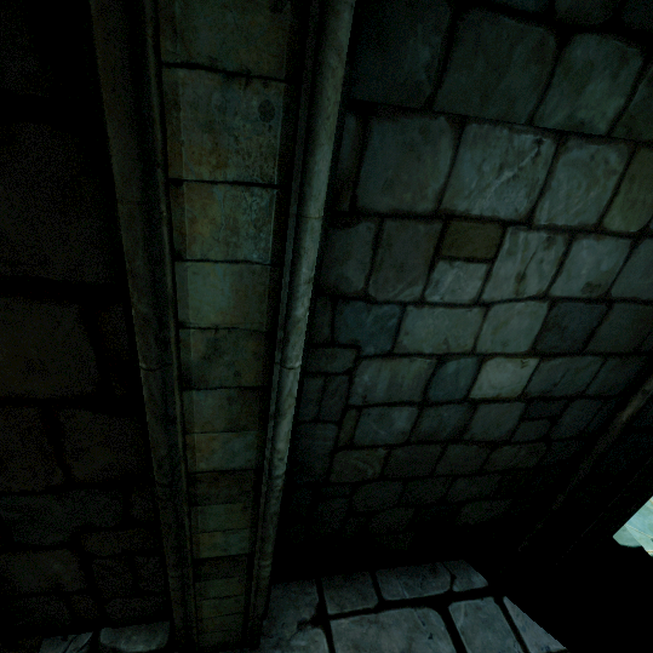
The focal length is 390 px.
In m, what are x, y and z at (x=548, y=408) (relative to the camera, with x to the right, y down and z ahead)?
(1.33, 0.50, 2.39)

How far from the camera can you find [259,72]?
0.87 meters

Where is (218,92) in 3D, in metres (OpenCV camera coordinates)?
(-0.24, -0.52, 0.87)

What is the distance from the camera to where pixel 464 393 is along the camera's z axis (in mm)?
2159

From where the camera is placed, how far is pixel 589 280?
6.30ft

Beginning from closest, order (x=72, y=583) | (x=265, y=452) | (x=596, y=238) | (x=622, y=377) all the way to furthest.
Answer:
(x=265, y=452) → (x=596, y=238) → (x=72, y=583) → (x=622, y=377)

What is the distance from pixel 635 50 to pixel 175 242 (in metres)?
1.68

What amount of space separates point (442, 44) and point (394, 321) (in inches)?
39.9

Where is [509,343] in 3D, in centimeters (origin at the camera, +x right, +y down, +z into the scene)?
(93, 9, 204)

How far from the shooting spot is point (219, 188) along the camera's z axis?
975 millimetres

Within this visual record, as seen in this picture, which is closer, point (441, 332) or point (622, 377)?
point (441, 332)

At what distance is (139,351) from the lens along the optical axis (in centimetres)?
115

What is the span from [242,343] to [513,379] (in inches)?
63.7

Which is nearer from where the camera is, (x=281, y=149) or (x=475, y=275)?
(x=281, y=149)

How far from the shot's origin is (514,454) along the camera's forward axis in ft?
8.53

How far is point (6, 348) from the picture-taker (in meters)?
1.30

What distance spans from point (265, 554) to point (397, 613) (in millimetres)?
1632

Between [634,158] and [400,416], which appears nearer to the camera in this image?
[634,158]

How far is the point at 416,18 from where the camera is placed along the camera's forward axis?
1.21 meters

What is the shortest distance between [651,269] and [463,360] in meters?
0.98

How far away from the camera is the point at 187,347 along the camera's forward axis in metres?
1.19

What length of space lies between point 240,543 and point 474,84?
7.01ft

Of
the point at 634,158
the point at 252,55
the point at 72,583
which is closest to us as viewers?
the point at 252,55
